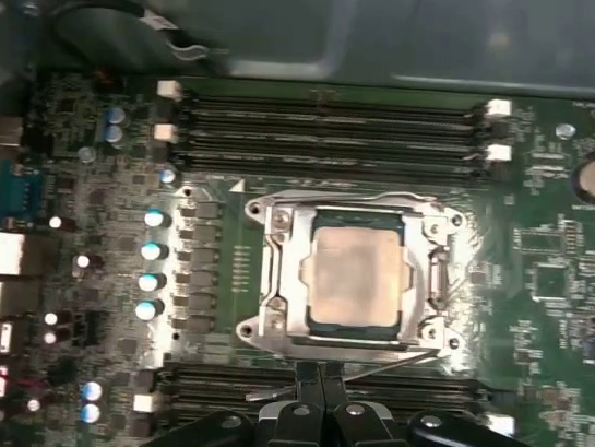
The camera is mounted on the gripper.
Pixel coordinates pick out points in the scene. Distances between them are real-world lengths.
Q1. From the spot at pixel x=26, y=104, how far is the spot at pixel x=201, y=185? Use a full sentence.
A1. The distance of the spot at pixel x=26, y=104 from the spot at pixel x=201, y=185 is about 3.6in.

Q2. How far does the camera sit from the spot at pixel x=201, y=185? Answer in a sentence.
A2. The distance from the camera to the spot at pixel x=201, y=185 comes out to 8.0in.

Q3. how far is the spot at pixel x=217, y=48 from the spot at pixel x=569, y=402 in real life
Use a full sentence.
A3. distance from the spot at pixel x=569, y=402 to the spot at pixel x=217, y=48 is roughly 8.8in

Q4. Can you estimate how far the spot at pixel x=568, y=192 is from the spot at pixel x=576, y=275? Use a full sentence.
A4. The spot at pixel x=568, y=192 lies at a distance from the spot at pixel x=576, y=275 of about 1.5in.

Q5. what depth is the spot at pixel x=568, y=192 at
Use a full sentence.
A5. From where the picture was taken, the spot at pixel x=568, y=192 is about 8.1in away.

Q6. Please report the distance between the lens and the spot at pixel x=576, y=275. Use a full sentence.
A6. In this image, the depth of the spot at pixel x=576, y=275 is roughly 8.0in.

